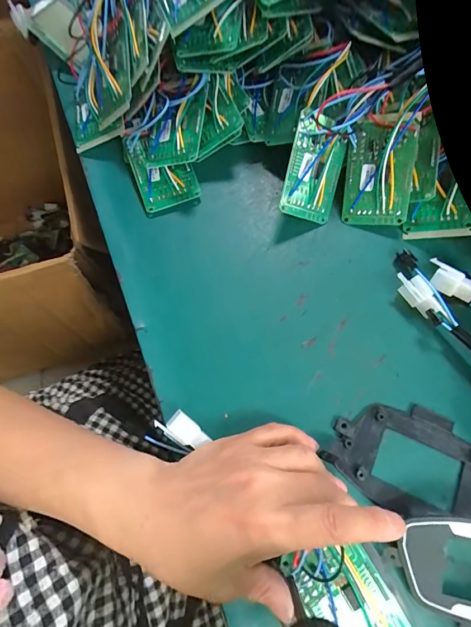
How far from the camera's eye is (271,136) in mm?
296

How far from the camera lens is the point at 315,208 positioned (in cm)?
28.0

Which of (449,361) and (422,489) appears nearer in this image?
(422,489)

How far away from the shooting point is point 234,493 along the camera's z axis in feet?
0.598

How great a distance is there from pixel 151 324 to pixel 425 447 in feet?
0.701

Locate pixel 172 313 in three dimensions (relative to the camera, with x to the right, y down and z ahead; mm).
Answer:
(-50, 0, 271)

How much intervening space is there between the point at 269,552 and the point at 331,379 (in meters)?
0.121

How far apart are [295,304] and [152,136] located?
182mm

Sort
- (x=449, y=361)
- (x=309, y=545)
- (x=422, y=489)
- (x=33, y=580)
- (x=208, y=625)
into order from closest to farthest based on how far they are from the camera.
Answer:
(x=309, y=545), (x=33, y=580), (x=422, y=489), (x=449, y=361), (x=208, y=625)

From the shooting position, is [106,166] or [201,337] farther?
[106,166]

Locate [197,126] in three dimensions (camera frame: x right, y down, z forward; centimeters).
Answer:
(-3.0, -14.8, 27.3)

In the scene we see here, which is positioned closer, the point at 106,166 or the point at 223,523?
the point at 223,523

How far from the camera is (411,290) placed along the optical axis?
0.255 meters

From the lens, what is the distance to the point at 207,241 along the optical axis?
282 mm

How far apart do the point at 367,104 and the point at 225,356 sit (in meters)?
0.212

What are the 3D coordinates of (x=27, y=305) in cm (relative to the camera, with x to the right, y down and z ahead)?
(-24.8, -1.0, 41.3)

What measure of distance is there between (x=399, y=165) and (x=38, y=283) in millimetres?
375

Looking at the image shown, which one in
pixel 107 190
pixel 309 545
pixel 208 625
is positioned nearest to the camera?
pixel 309 545

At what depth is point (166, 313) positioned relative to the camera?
0.890 feet

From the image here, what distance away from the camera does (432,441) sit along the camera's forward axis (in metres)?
0.237

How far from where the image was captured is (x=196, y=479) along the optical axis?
0.650ft

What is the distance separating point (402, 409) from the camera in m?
0.243

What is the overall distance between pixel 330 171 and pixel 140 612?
405 mm
